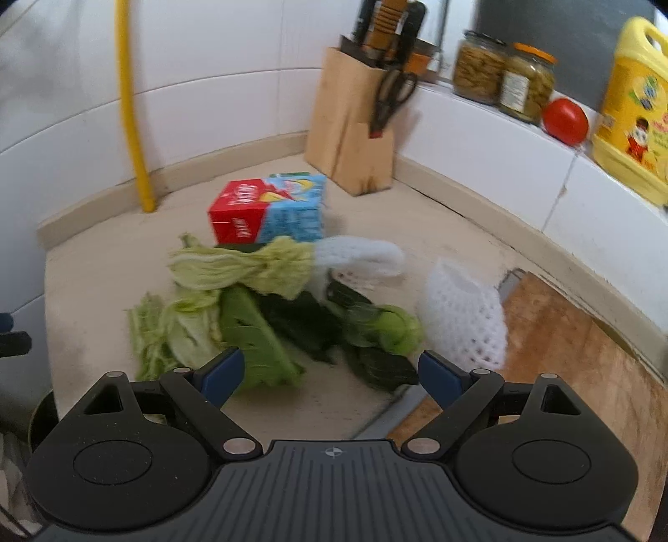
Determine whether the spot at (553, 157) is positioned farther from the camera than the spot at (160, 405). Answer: yes
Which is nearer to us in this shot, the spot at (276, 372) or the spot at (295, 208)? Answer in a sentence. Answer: For the spot at (276, 372) versus the spot at (295, 208), closer to the camera is the spot at (276, 372).
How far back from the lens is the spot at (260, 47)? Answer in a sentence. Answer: In this image, the depth of the spot at (260, 47) is roughly 0.382 m.
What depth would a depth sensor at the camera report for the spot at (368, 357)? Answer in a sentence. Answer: In camera coordinates, the spot at (368, 357) has a depth of 0.204 m.
